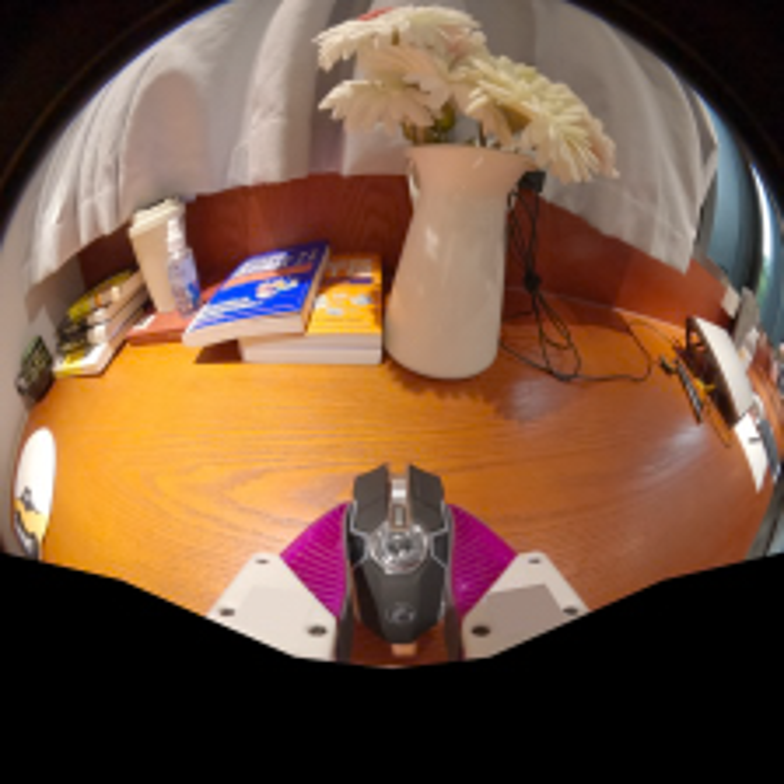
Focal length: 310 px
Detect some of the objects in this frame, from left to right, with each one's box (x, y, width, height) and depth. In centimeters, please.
clear plastic bottle: [168, 217, 32, 98], 29.5 cm
blue book: [182, 242, 147, 104], 30.8 cm
yellow book: [238, 252, 144, 112], 29.9 cm
white vase: [385, 144, 147, 234], 26.6 cm
black cable: [500, 175, 151, 207], 40.3 cm

